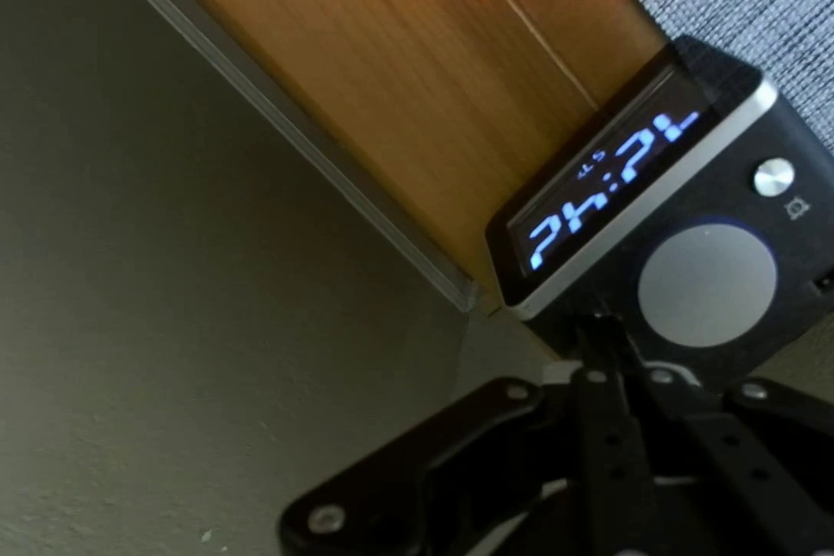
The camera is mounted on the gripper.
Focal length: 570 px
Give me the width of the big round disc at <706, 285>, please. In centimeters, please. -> 3.9 centimeters.
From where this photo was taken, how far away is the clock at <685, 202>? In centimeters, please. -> 15.9 centimeters.
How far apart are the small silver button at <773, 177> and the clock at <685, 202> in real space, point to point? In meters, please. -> 0.024 meters.
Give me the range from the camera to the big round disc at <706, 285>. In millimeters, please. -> 165 millimeters.
